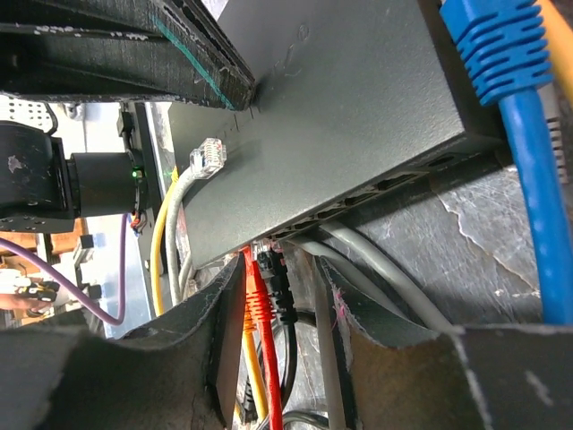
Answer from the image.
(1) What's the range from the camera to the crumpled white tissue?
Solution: No crumpled white tissue in this image.
(2) Find a loose grey-cabled plug and give the pixel.
Solution: column 206, row 154
(3) Give the pixel coordinates of the black plug.
Solution: column 275, row 269
(4) Between the spot at pixel column 88, row 27 and the spot at pixel column 429, row 138, which is nearer the lens?
Solution: The spot at pixel column 429, row 138.
(5) How far away does the blue plug sit from the point where this was shot?
Solution: About 6.4 cm.
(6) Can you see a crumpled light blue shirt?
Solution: No.
(7) Where in the image can you see the red-cabled plug?
Solution: column 257, row 309
(8) What's the distance from my viewpoint to the spot at pixel column 336, row 259?
Solution: About 14.2 cm.
